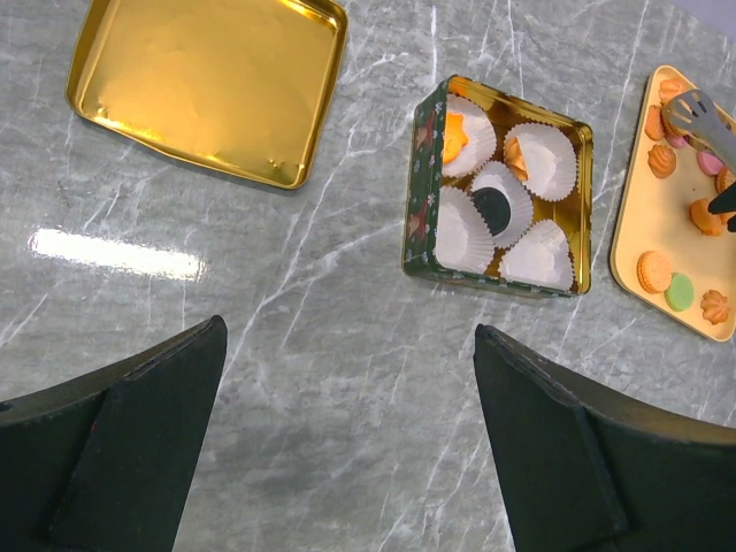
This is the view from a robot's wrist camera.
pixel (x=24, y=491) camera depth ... 6.3 cm.
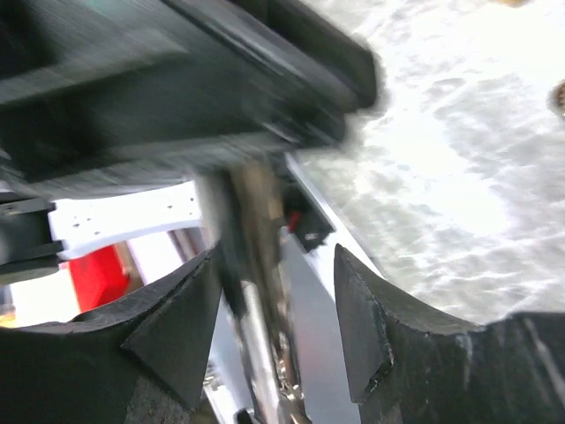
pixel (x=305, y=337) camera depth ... 58.0 cm.
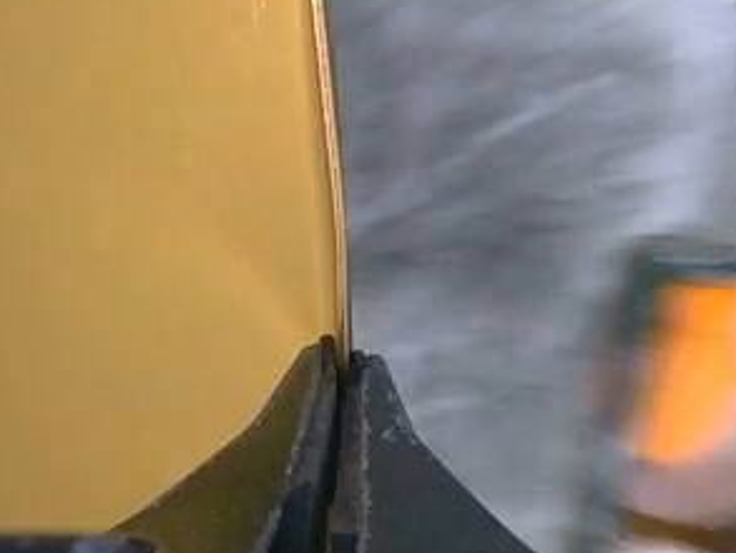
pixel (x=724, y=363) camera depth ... 28.8 cm.
